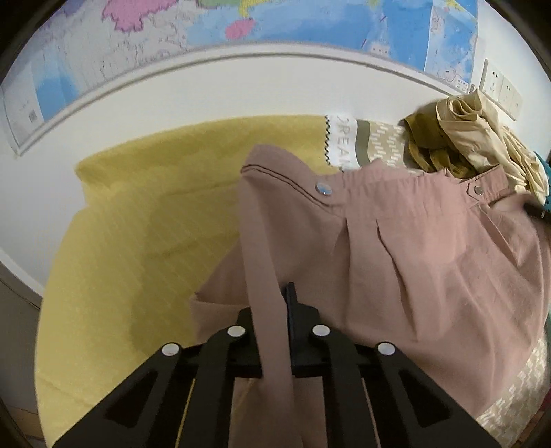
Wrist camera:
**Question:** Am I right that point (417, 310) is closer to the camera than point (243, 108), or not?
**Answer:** yep

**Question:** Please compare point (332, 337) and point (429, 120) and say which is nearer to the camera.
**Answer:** point (332, 337)

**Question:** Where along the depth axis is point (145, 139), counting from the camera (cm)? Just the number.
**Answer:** 25.3

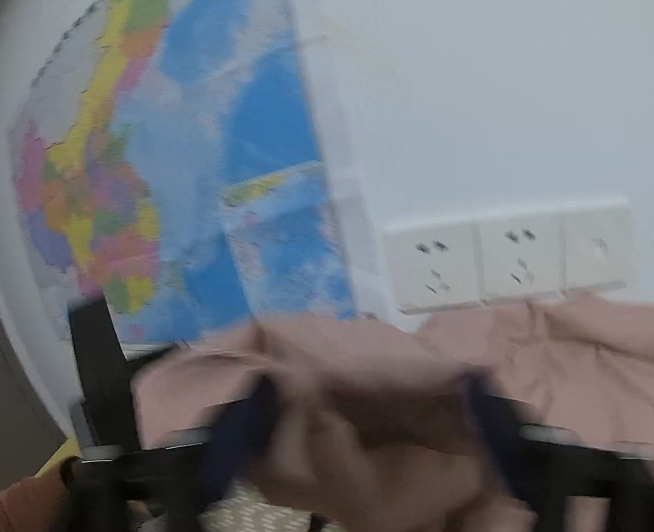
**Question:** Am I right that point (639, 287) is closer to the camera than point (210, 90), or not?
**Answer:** yep

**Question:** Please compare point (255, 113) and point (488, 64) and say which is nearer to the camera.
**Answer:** point (488, 64)

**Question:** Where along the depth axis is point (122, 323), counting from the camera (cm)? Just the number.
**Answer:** 50.3

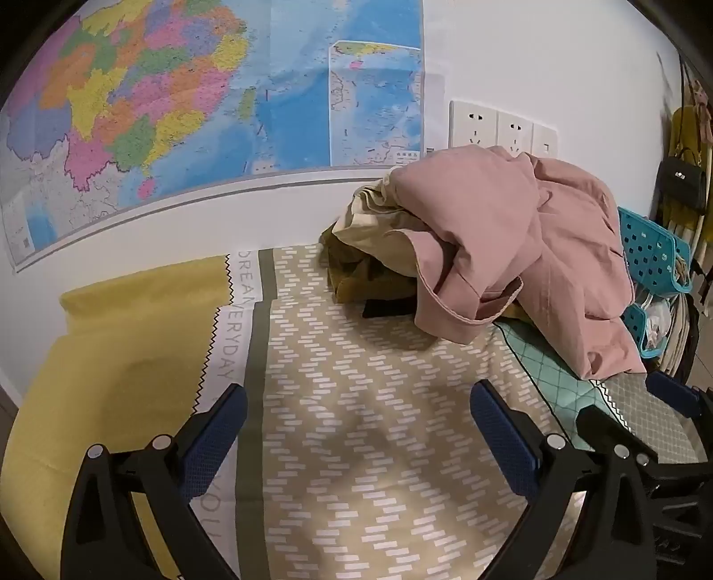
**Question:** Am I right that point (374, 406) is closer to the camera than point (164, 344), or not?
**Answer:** yep

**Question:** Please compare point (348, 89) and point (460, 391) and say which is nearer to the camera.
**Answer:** point (460, 391)

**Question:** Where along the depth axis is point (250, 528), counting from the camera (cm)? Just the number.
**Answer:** 13.4

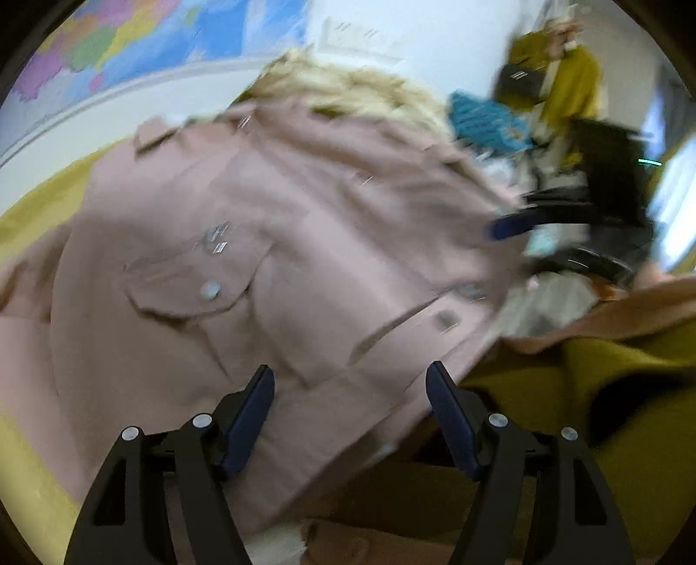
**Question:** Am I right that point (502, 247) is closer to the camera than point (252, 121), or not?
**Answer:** yep

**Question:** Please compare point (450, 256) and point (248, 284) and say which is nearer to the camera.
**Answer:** point (248, 284)

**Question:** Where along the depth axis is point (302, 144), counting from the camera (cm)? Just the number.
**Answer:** 31.5

